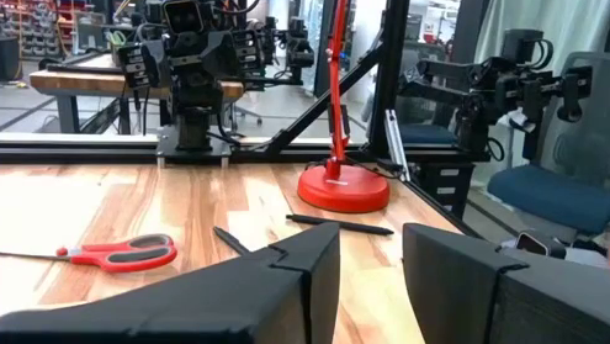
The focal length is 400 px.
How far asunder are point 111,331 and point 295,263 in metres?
0.033

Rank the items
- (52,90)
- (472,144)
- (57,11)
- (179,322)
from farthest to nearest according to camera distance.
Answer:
(57,11)
(52,90)
(472,144)
(179,322)

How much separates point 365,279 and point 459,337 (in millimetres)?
383

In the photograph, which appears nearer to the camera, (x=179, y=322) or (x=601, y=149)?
(x=179, y=322)

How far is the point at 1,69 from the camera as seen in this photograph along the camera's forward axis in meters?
4.475

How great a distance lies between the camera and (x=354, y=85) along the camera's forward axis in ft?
2.544

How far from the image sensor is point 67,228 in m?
0.511

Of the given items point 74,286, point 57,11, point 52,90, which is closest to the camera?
point 74,286

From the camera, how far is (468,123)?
0.881 metres

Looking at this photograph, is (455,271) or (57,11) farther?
(57,11)

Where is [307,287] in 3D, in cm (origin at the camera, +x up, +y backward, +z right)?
(-1.8, -6.3, 0.1)

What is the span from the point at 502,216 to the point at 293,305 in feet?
9.618

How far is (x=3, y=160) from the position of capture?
0.695 metres

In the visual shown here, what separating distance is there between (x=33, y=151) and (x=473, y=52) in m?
3.113

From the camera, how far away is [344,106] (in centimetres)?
67.9

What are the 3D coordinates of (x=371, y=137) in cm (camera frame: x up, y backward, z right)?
(7.2, -82.7, 14.0)

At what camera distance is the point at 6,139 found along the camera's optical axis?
2.485ft

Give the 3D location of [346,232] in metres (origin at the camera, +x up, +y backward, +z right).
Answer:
(-0.082, -0.542, 0.058)

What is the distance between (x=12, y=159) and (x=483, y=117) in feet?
2.976

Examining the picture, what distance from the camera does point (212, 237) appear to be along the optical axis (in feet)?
1.677

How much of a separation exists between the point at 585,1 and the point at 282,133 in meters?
2.653

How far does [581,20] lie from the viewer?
7.950ft

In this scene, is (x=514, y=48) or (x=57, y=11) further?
(x=57, y=11)
